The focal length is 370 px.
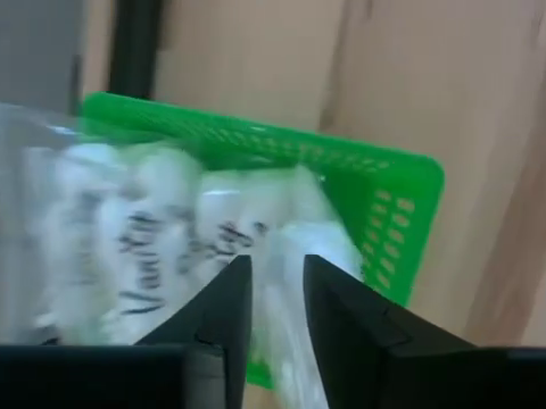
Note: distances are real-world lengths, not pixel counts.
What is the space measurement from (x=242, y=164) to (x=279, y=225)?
0.03 meters

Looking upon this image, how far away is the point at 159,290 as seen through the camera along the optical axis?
137 millimetres

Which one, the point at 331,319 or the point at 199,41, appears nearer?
the point at 331,319

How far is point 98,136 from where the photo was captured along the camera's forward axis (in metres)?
0.15

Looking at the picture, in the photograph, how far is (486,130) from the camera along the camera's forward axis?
7.45 inches

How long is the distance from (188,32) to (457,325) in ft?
0.70

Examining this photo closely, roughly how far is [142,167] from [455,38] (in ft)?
0.53

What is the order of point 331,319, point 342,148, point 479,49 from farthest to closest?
1. point 479,49
2. point 342,148
3. point 331,319

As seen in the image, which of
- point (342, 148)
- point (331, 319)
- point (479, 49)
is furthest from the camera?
point (479, 49)

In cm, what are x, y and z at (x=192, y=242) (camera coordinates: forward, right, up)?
(14.5, -3.2, -1.5)

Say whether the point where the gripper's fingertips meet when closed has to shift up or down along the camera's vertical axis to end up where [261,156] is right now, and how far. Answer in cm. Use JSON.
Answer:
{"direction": "up", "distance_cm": 4.0}

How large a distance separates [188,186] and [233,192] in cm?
1.9

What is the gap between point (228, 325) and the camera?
0.209ft

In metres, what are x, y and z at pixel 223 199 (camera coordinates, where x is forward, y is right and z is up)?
(0.149, -0.020, 0.002)

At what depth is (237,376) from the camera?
0.07 meters

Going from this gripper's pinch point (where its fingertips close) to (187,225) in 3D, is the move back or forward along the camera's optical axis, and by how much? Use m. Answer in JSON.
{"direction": "forward", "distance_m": 0.035}

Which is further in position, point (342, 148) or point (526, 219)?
point (526, 219)

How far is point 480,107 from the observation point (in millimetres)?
188

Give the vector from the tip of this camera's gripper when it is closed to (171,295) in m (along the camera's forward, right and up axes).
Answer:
(0.029, -0.042, -0.015)

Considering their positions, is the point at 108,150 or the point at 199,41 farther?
the point at 199,41

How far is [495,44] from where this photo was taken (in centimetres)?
18.3

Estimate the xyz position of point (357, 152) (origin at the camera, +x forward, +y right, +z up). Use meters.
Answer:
(0.143, 0.032, 0.020)

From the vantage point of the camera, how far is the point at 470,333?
0.20 metres

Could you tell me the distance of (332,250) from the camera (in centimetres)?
13.7

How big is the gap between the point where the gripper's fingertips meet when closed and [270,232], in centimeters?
3.7

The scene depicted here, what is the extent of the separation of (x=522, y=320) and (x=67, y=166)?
233mm

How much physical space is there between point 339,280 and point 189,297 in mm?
74
